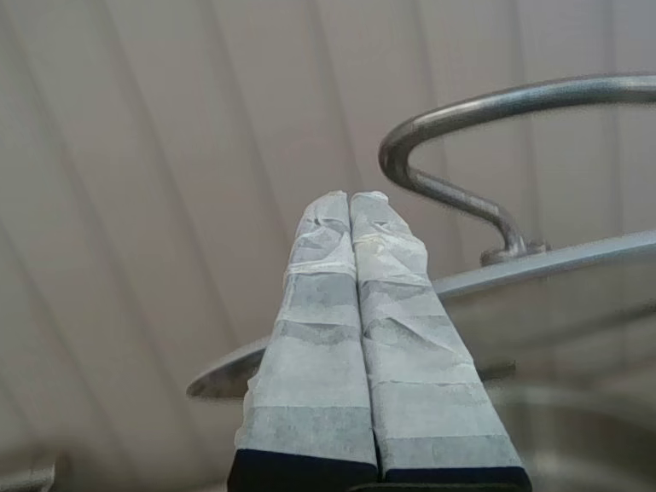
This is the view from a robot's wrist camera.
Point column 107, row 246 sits forty-five centimetres from the camera.
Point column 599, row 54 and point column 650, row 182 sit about thirteen centimetres from each other.
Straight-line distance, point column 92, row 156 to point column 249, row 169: twelve centimetres.
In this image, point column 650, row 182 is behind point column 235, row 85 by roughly eight centimetres.
